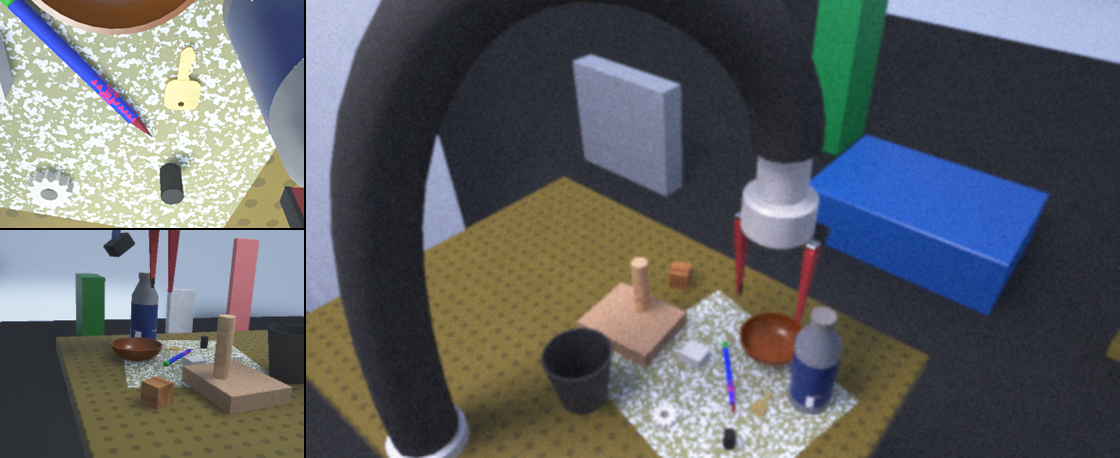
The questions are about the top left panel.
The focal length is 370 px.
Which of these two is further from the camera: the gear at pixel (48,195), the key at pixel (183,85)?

That would be the gear.

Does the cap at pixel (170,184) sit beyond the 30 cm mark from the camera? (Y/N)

N

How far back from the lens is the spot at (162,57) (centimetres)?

Depth: 21.6 cm.

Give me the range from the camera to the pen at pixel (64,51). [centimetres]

The depth is 20.3 cm.

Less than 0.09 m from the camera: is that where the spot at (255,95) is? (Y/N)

N

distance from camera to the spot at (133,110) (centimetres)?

Depth: 23.2 cm.

